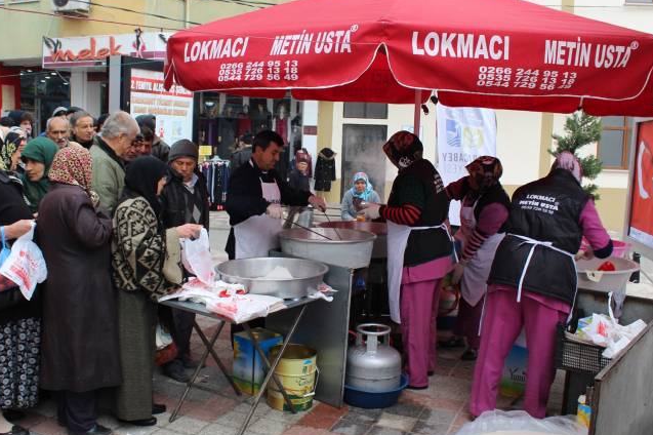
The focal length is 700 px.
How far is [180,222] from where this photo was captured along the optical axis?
15.6ft

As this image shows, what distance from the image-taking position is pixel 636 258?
26.6ft

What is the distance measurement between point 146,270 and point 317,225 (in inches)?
73.6

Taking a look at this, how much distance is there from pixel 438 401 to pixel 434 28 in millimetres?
2480

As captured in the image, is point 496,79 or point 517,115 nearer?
point 496,79

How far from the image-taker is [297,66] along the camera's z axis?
380 cm

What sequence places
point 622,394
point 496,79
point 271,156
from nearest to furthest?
point 622,394 → point 496,79 → point 271,156

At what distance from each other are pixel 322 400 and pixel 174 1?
49.1ft

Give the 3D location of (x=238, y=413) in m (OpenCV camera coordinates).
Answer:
(-0.55, 1.23, 4.32)

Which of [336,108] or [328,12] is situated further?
[336,108]

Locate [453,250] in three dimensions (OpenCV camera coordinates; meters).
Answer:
(0.90, 0.24, 4.97)

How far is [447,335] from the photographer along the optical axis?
6.29 metres

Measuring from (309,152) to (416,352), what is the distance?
13.0 metres

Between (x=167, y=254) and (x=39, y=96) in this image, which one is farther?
(x=39, y=96)

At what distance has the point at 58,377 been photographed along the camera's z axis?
3775 mm

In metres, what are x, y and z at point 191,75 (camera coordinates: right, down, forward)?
(-0.85, -0.89, 4.34)

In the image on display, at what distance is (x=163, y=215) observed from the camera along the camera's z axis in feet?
15.4

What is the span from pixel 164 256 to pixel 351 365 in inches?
56.4

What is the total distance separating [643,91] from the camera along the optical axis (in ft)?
12.9

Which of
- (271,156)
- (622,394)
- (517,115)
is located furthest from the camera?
(517,115)

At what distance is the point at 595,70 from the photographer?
3797 mm

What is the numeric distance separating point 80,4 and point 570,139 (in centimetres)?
1202

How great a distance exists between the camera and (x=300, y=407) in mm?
4379
